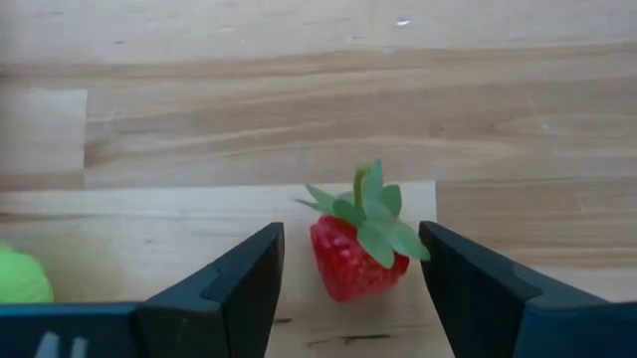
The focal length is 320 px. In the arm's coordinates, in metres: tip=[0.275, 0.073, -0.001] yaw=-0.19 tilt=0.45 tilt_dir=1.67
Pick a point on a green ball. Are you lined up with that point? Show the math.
Green ball: pixel (25, 286)
Where the gripper would land: (355, 236)
Offset right in the image ≈ -0.113 m
Offset up in the image ≈ -0.019 m
Image right, in the arm's axes = (cos(yaw), sin(yaw)) = (cos(-0.19), sin(-0.19)) = (0.982, -0.189)
Image up, in the arm's axes = (-sin(yaw), cos(yaw)) = (0.189, 0.982)
Move = offset right × image right + offset up × image up = -0.113 × (0.982, -0.189) + (-0.019) × (0.189, 0.982) = (-0.115, 0.003) m
Target = tip + move = (0.275, 0.073) + (-0.115, 0.003) = (0.160, 0.076) m
Distance to move = √((-0.115)² + 0.003²) = 0.115 m
Lined up (within 0.02 m)? 0.115 ≥ 0.02, so no
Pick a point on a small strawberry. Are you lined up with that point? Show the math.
Small strawberry: pixel (363, 243)
Where the gripper would land: (355, 236)
Offset right in the image ≈ 0.003 m
Offset up in the image ≈ 0.001 m
Image right, in the arm's axes = (cos(yaw), sin(yaw)) = (cos(-0.19), sin(-0.19)) = (0.982, -0.189)
Image up, in the arm's axes = (-sin(yaw), cos(yaw)) = (0.189, 0.982)
Move = offset right × image right + offset up × image up = 0.003 × (0.982, -0.189) + 0.001 × (0.189, 0.982) = (0.003, 0.000) m
Target = tip + move = (0.275, 0.073) + (0.003, 0.000) = (0.278, 0.073) m
Distance to move = √(0.003² + 0.000²) = 0.003 m
Lined up (within 0.02 m)? 0.003 < 0.02, so yes
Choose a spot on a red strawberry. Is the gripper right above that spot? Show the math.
Red strawberry: pixel (354, 274)
Where the gripper would land: (355, 236)
Offset right in the image ≈ 0.001 m
Offset up in the image ≈ -0.009 m
Image right, in the arm's axes = (cos(yaw), sin(yaw)) = (cos(-0.19), sin(-0.19)) = (0.982, -0.189)
Image up, in the arm's axes = (-sin(yaw), cos(yaw)) = (0.189, 0.982)
Move = offset right × image right + offset up × image up = 0.001 × (0.982, -0.189) + (-0.009) × (0.189, 0.982) = (-0.001, -0.009) m
Target = tip + move = (0.275, 0.073) + (-0.001, -0.009) = (0.274, 0.064) m
Distance to move = √((-0.001)² + (-0.009)²) = 0.009 m
Lined up (within 0.02 m)? 0.009 < 0.02, so yes
